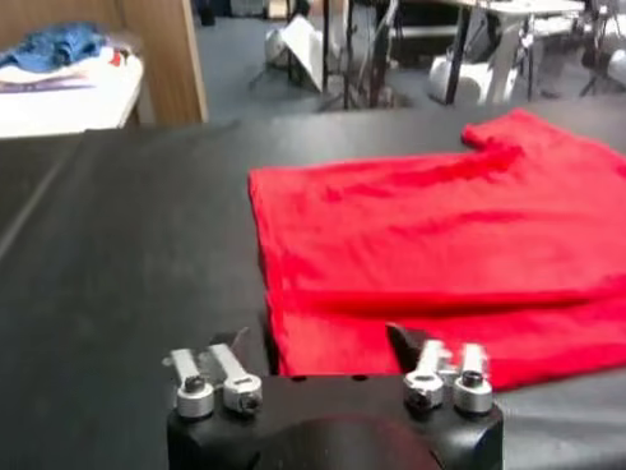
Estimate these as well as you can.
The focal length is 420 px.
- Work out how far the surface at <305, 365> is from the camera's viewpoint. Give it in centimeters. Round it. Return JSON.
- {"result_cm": 29}
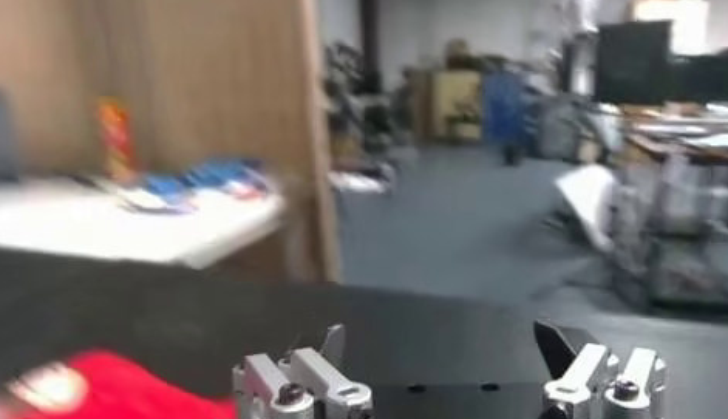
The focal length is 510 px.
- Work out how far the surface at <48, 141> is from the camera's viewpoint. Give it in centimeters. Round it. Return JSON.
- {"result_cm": 156}
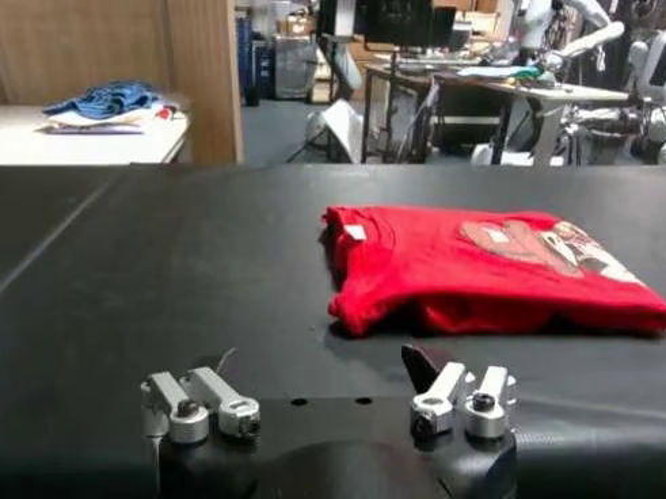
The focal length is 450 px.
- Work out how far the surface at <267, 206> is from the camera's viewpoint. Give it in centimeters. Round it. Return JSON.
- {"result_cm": 57}
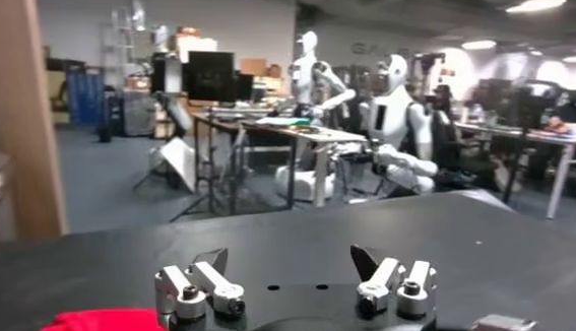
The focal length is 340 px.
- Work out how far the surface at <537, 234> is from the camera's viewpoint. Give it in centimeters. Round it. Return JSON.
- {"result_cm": 68}
